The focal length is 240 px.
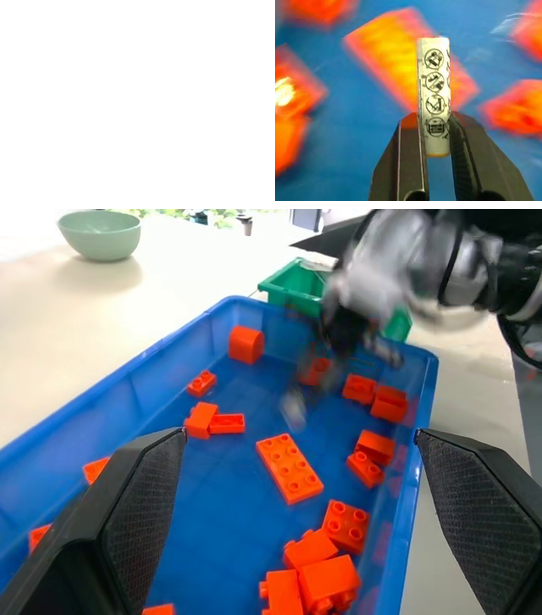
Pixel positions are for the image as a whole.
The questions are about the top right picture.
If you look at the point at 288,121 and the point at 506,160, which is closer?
the point at 506,160

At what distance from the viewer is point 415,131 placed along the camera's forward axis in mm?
81

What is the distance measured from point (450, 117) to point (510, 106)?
0.215ft

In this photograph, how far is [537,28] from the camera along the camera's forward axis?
0.178 metres

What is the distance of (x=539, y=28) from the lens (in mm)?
178

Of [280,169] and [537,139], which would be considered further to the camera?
[537,139]

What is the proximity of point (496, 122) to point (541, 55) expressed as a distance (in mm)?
70

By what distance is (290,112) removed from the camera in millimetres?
115

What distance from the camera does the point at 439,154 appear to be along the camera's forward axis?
94 mm

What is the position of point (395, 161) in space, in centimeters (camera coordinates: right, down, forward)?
(-0.4, 1.7, 6.7)

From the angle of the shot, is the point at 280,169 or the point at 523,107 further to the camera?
the point at 523,107

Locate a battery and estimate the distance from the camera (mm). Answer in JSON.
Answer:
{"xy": [434, 101], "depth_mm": 96}

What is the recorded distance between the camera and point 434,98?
0.096 metres

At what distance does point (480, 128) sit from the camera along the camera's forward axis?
83mm

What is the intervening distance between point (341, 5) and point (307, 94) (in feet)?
0.199

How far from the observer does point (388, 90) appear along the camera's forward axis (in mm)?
127

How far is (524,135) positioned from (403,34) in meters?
0.094

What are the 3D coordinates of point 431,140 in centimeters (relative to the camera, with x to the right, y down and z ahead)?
(0.9, 1.6, 9.3)
